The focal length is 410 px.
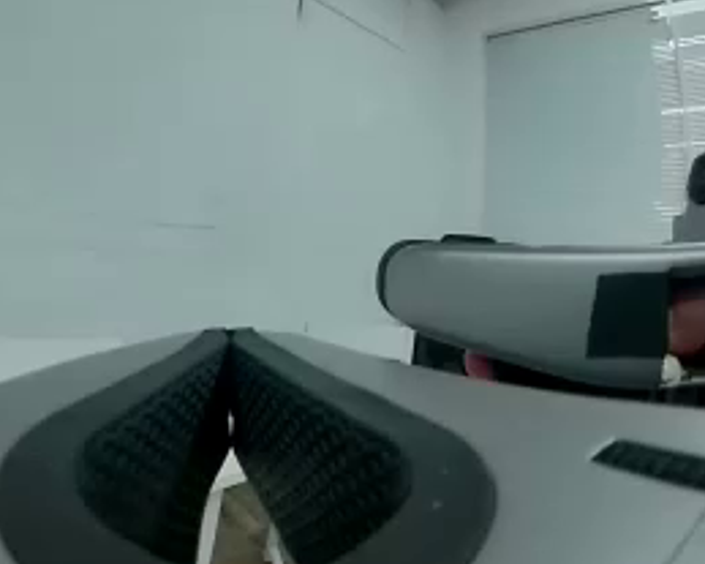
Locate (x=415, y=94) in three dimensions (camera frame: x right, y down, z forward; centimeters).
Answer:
(39.5, -101.9, 220.4)

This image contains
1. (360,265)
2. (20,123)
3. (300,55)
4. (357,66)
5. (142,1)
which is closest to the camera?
(20,123)

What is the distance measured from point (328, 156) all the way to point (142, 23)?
38.44 inches

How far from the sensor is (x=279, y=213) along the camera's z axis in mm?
1603

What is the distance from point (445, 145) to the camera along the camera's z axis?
2506mm

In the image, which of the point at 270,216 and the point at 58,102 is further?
the point at 270,216

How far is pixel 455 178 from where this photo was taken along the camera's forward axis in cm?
250.2

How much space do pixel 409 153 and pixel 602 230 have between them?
107.0cm

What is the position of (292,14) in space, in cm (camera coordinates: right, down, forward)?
(-19.7, -107.3, 143.1)

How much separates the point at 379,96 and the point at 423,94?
44.9 cm

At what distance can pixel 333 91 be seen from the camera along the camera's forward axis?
170.1 centimetres

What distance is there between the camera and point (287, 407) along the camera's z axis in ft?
0.302

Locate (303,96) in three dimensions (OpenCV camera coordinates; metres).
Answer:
(-0.177, -0.747, 1.571)

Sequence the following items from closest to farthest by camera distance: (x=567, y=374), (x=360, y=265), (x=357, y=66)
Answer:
(x=567, y=374) → (x=357, y=66) → (x=360, y=265)

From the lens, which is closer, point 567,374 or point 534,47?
point 567,374

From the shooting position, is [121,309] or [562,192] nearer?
[121,309]

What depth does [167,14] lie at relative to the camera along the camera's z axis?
1.032m

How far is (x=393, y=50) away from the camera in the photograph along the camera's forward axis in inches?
78.67

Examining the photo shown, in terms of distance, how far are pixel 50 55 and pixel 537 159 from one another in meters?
2.345

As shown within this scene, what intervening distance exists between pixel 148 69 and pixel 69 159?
1.275 ft

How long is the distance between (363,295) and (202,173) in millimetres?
1075

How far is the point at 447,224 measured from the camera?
8.390ft

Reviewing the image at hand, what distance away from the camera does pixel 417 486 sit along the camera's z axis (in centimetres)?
6.2
